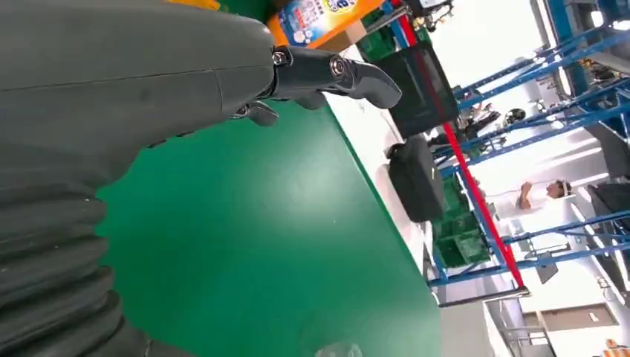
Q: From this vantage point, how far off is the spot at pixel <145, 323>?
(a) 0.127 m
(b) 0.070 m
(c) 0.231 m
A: (c)
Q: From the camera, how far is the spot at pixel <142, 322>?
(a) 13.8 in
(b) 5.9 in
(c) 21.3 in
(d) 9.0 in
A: (d)
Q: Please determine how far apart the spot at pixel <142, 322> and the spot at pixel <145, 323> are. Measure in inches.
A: 0.1 in
